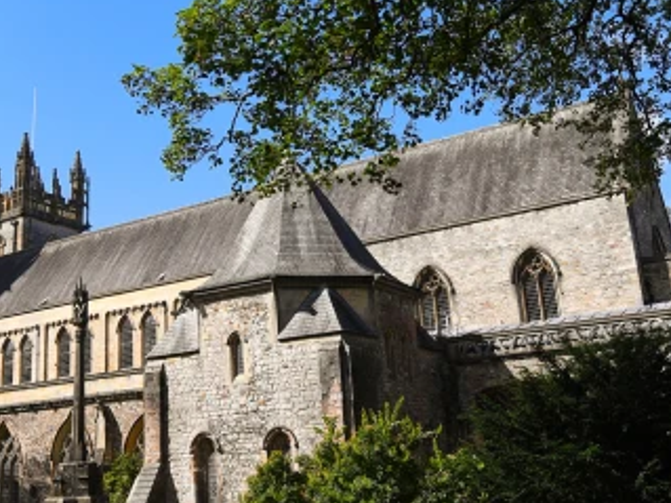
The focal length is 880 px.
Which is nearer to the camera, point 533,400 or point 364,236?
point 533,400

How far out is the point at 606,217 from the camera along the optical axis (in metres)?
26.6

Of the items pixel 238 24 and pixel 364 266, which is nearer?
pixel 238 24

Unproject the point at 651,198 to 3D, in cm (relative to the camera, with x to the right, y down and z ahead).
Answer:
(1016, -171, 2882)

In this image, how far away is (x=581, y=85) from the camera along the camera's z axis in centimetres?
1204

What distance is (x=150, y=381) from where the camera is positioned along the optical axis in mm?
22125

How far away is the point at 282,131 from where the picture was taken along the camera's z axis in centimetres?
1039

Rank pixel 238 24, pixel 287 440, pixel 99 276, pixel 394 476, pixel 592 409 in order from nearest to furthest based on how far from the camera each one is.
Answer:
pixel 238 24 < pixel 592 409 < pixel 394 476 < pixel 287 440 < pixel 99 276

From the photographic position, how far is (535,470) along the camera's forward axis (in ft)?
40.8

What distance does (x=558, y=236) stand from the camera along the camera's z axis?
27.3m

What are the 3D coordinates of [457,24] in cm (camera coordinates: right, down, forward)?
(140, -260, 1011)

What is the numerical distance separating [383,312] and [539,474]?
9.26 meters

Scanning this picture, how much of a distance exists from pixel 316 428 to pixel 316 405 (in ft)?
4.07

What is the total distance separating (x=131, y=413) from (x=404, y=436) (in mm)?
14269

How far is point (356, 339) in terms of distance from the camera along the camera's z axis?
1964 cm

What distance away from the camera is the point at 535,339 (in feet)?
73.4

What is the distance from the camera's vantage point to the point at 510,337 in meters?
22.8

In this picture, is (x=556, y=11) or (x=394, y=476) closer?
(x=556, y=11)

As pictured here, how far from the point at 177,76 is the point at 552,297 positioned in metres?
19.5

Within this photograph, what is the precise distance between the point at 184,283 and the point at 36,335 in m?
9.46

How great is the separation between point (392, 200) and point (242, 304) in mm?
12249

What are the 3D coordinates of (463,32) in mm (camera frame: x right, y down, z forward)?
(1457, -2491, 10045)

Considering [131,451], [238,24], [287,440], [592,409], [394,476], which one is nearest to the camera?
[238,24]
